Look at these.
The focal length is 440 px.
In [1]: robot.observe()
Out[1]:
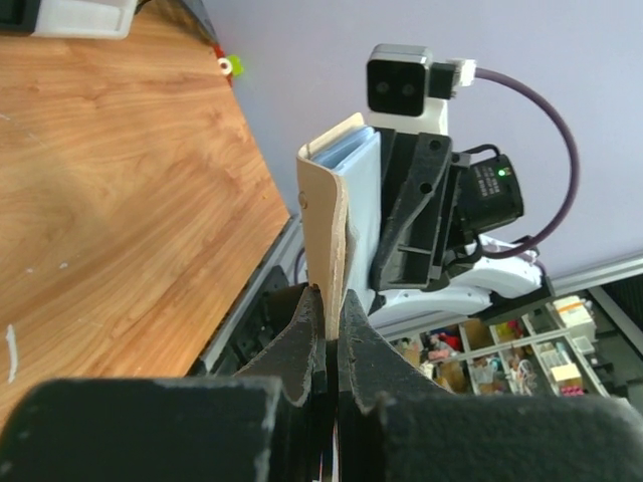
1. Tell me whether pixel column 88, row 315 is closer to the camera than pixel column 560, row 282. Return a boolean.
True
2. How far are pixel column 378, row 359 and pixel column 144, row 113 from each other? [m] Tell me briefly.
~0.458 metres
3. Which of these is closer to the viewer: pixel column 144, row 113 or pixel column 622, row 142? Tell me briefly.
Pixel column 144, row 113.
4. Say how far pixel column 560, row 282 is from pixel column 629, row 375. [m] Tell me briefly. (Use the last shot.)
4.344 metres
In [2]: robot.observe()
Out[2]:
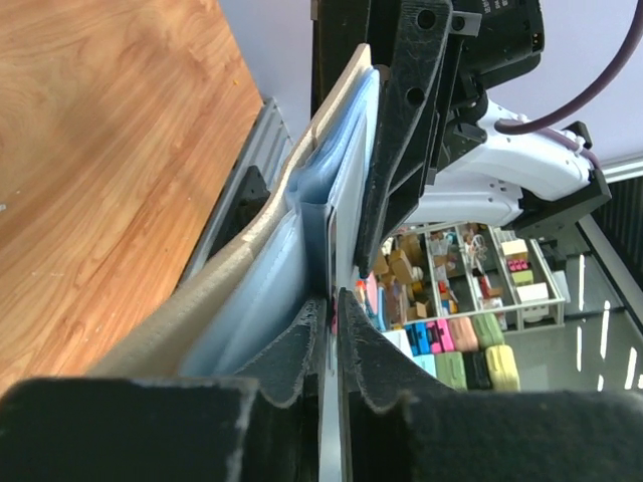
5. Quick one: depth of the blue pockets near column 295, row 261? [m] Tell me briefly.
Depth: 0.113 metres.
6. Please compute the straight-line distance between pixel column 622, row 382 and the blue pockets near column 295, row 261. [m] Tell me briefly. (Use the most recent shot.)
Straight line: 5.079 metres.
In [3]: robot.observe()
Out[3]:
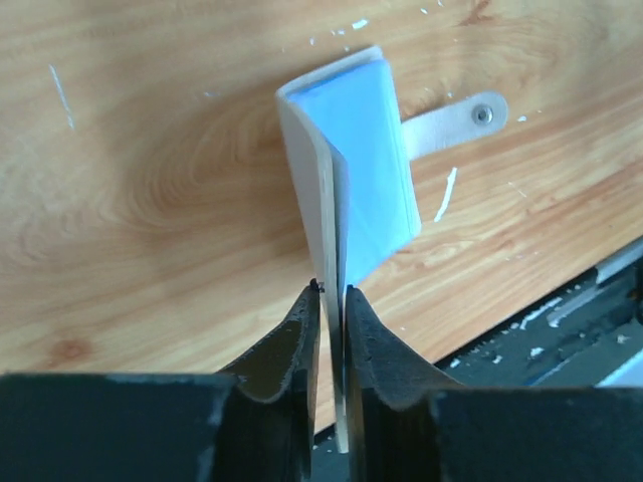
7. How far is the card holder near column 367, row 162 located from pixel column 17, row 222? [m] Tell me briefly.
About 0.144 metres.
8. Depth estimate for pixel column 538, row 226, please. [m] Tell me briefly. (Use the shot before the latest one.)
About 0.497 metres.
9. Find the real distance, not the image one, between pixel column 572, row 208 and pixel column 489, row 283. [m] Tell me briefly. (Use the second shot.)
Roughly 4.489 metres in a straight line.
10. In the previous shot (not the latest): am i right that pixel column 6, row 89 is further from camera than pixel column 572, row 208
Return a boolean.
False
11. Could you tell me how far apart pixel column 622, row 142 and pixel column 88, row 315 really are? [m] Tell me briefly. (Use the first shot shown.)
About 0.800 metres.
